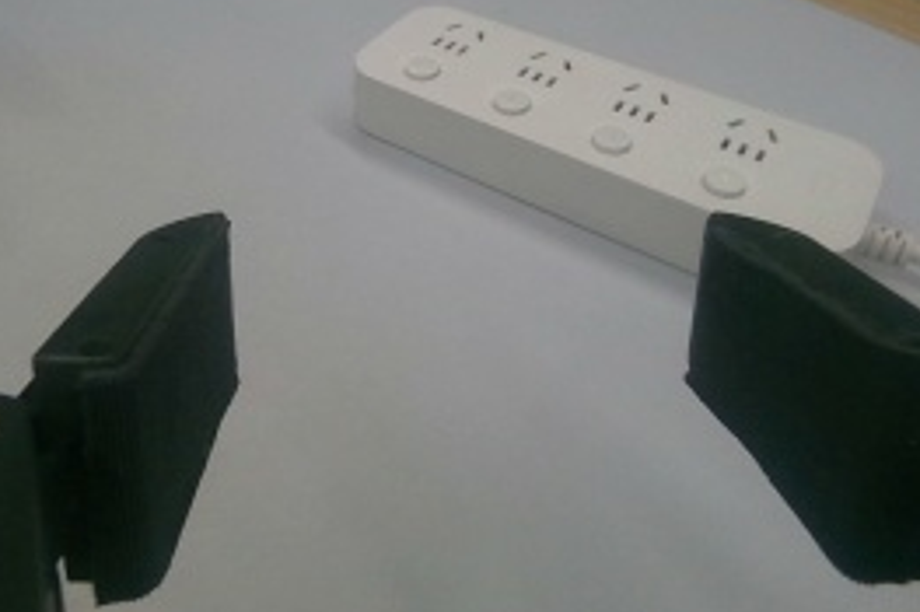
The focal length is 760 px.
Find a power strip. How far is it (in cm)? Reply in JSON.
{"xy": [620, 148], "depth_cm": 27.5}
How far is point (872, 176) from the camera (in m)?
0.264
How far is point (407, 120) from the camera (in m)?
0.313
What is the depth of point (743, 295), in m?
0.089
